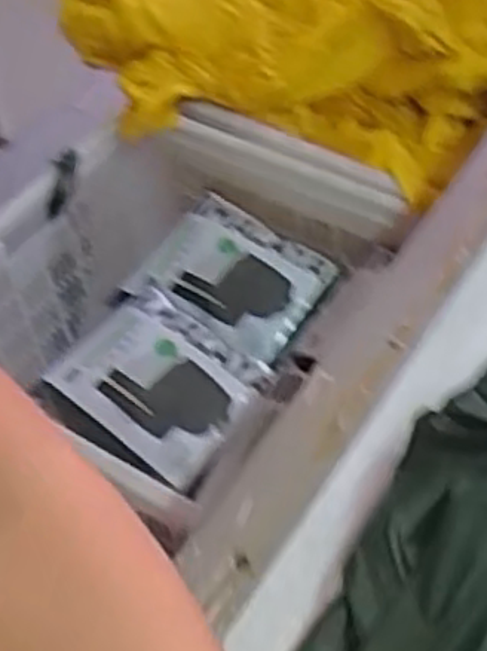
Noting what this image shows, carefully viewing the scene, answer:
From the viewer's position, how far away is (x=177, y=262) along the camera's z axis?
139.7 centimetres

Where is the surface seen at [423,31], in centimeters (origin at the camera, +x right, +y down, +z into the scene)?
(27.5, -44.8, 142.0)

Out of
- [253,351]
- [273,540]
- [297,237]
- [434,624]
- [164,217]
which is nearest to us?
[434,624]

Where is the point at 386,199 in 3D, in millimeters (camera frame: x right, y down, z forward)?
(200, -176, 1310)

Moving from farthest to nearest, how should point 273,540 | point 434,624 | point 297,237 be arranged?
1. point 297,237
2. point 273,540
3. point 434,624

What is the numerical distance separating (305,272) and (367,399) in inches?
30.90

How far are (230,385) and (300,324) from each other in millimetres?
148

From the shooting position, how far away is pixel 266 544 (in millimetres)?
525

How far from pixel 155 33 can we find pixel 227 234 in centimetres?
32.8

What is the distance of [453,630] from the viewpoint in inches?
17.55

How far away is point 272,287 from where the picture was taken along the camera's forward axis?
1.341m

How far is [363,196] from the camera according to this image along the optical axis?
1328 mm

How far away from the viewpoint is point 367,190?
132.3 cm

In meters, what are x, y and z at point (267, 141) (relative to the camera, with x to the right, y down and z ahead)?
(0.036, -0.271, 1.377)

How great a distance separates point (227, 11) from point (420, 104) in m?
0.336

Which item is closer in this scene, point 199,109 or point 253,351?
point 253,351

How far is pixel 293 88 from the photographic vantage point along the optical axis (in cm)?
143.1

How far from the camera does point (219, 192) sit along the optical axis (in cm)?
144.5

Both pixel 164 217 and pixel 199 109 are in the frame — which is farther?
pixel 164 217

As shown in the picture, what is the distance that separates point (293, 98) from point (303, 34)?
0.328 feet

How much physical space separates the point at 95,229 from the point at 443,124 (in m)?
0.603

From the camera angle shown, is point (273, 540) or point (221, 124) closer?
point (273, 540)

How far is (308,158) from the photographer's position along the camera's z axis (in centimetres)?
136.2
